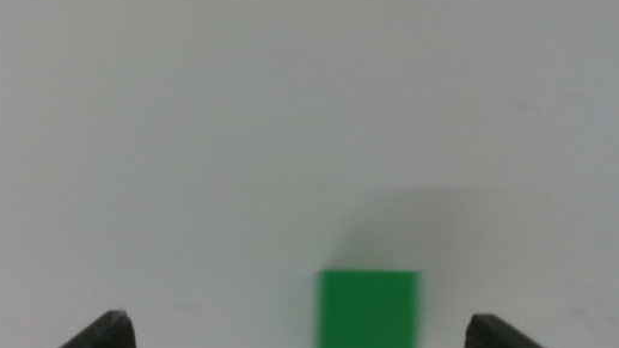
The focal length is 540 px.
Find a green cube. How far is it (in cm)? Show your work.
Pixel: (367, 321)
Endpoints: (320, 320), (418, 322)
Span in pixels = sqrt((418 - 320)**2 + (322 - 320)**2) = 98 px
Real span ~ 4.8 cm
Depth = focal length * real span / span in pixels = 540 * 4.8 / 98 = 26.4 cm
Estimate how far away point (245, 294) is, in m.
0.321
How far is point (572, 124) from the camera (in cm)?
32.7
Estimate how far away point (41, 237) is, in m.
0.326
